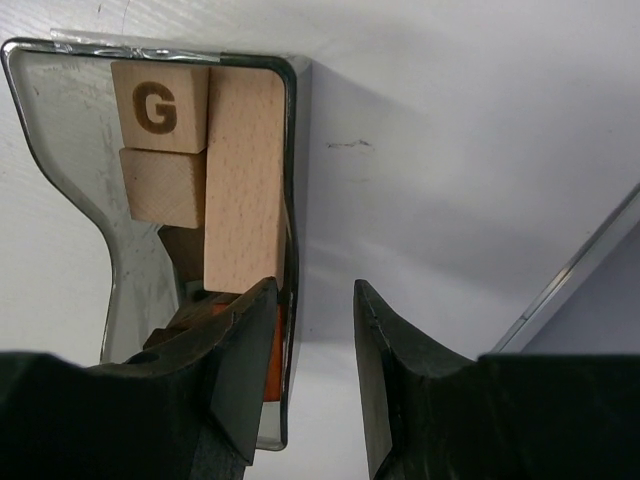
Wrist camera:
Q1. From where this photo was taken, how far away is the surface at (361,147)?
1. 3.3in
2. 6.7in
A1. 2

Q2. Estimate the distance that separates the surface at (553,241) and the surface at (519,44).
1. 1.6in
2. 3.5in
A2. 2

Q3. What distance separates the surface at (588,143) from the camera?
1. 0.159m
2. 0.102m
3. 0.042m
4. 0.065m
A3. 1

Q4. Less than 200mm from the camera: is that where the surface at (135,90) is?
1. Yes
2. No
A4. 1

